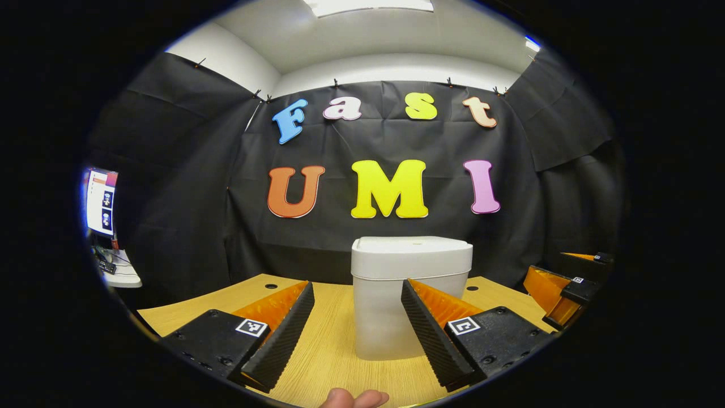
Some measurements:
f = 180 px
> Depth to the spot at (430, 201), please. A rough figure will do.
The z-distance from the camera to the spot at (430, 201) is 76 centimetres.
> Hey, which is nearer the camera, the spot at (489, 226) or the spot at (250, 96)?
The nearer to the camera, of the spot at (489, 226) and the spot at (250, 96), is the spot at (489, 226).
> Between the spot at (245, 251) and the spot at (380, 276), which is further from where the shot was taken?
Of the spot at (380, 276) and the spot at (245, 251), the one sitting further away is the spot at (245, 251).
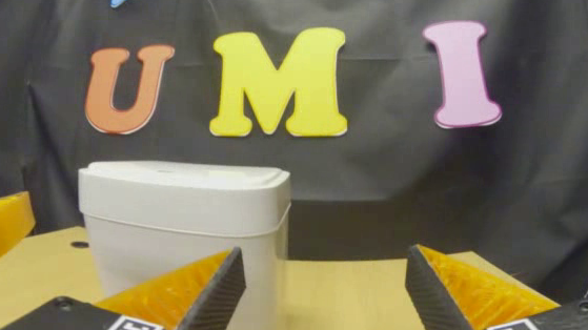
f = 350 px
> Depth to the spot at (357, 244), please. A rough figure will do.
The z-distance from the camera to the spot at (357, 244) is 77 centimetres.
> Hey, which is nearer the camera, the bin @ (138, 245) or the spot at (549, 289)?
The nearer to the camera, of the bin @ (138, 245) and the spot at (549, 289), is the bin @ (138, 245).
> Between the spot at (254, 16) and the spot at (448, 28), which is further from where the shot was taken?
Of the spot at (448, 28) and the spot at (254, 16), the one sitting further away is the spot at (254, 16).
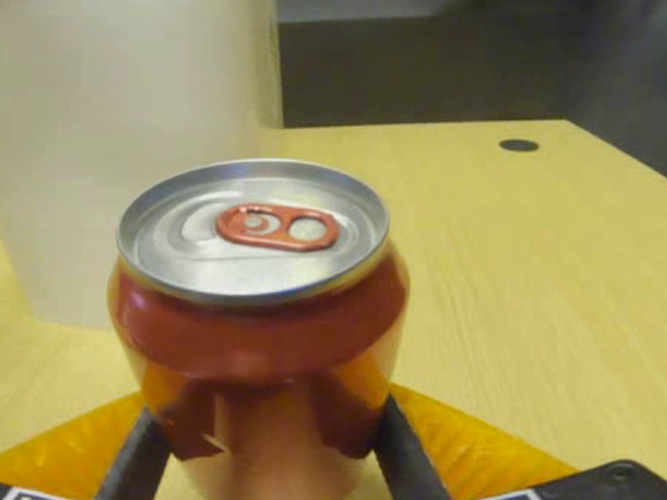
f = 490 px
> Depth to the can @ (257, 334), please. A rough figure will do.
The z-distance from the camera to the can @ (257, 334) is 8 centimetres.
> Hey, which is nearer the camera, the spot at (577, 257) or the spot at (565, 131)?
The nearer to the camera, of the spot at (577, 257) and the spot at (565, 131), is the spot at (577, 257).
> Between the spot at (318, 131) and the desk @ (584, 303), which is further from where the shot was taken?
Of the desk @ (584, 303) and the spot at (318, 131), the one sitting further away is the spot at (318, 131).
